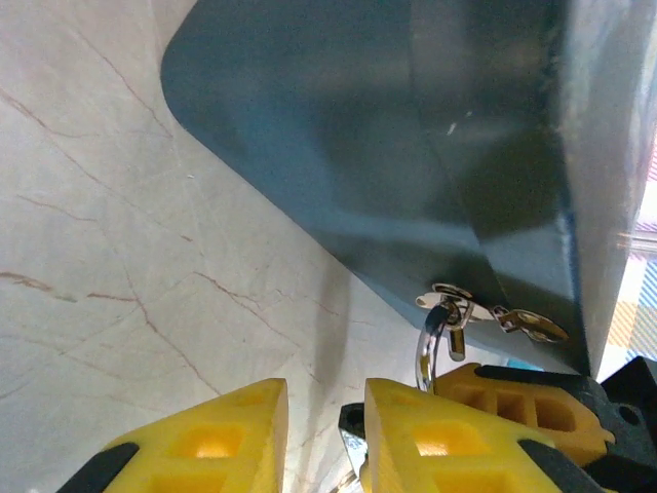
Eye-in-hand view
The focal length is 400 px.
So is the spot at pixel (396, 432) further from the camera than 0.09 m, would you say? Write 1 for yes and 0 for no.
0
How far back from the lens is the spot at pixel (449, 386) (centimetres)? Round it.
13 cm.
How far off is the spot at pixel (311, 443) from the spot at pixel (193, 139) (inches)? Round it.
4 in.
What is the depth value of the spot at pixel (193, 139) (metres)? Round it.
0.09 m.
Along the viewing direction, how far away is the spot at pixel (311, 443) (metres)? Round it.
0.15 m.
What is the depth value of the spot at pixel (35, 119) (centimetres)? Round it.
7 cm.
